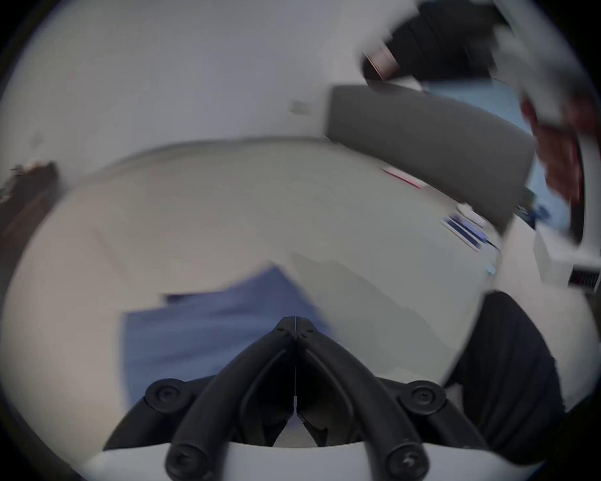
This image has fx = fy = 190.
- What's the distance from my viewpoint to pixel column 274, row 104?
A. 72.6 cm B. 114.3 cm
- B
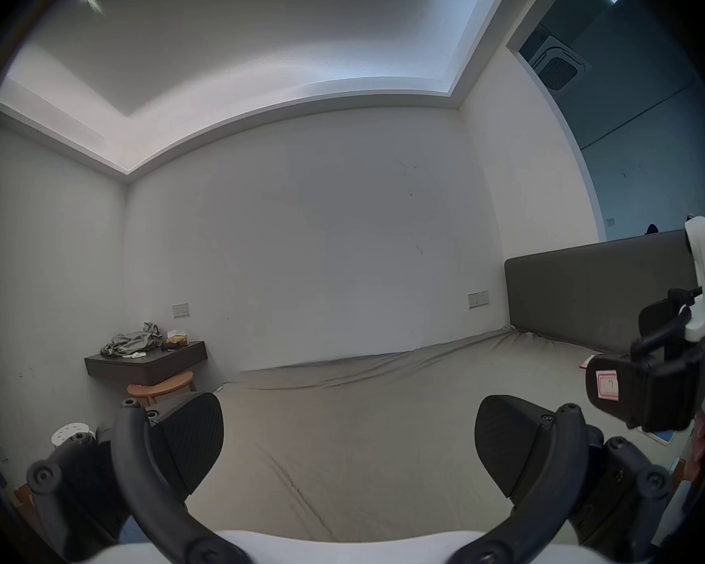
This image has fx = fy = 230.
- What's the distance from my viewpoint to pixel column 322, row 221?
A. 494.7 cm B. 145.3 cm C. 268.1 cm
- B
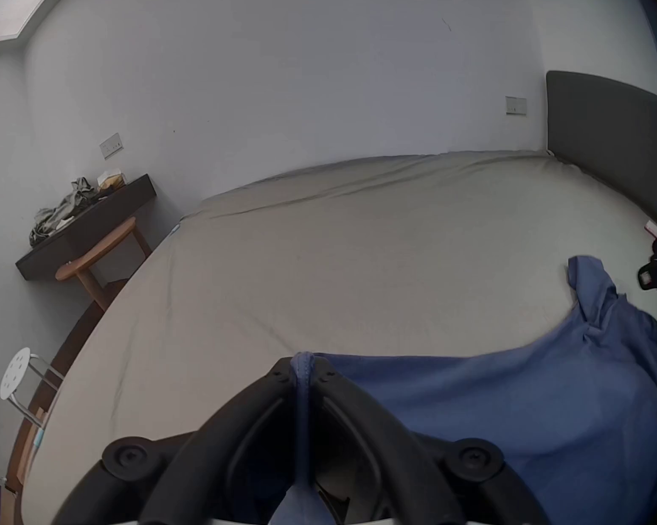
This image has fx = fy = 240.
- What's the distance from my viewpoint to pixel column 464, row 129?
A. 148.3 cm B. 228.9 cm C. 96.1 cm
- C
